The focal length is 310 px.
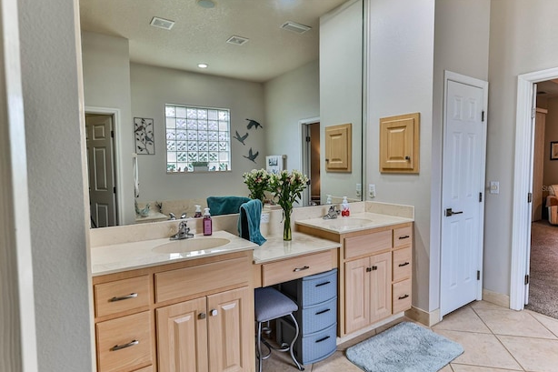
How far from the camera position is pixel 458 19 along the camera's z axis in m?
2.75

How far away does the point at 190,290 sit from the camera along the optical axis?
1.70 m

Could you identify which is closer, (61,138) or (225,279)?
(61,138)

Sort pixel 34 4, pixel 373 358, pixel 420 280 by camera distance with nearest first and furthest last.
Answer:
pixel 34 4, pixel 373 358, pixel 420 280

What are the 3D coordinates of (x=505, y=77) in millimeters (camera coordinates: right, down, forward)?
(2148, -1024, 2921)

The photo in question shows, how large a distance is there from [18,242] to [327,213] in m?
2.71

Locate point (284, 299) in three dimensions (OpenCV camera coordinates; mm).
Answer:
(41, 780, 2129)

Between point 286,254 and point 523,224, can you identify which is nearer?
point 286,254

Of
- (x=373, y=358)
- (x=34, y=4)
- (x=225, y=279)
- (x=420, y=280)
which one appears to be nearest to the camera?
(x=34, y=4)

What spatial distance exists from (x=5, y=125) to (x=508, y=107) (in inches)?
142

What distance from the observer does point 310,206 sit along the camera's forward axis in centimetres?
293

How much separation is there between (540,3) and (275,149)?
8.65 ft

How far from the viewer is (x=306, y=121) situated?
297cm

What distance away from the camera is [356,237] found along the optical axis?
238 cm

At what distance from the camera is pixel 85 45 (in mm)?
1881

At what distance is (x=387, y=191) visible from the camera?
3000 millimetres

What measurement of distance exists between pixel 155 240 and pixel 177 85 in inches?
44.0

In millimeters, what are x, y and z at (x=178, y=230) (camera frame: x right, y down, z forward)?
(-698, 310, 2171)

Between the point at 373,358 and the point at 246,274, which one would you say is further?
the point at 373,358

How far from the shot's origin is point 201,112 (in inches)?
94.2

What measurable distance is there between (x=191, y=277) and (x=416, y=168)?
6.79 feet

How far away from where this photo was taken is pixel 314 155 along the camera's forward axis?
301 centimetres

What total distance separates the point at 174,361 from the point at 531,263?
4660 mm
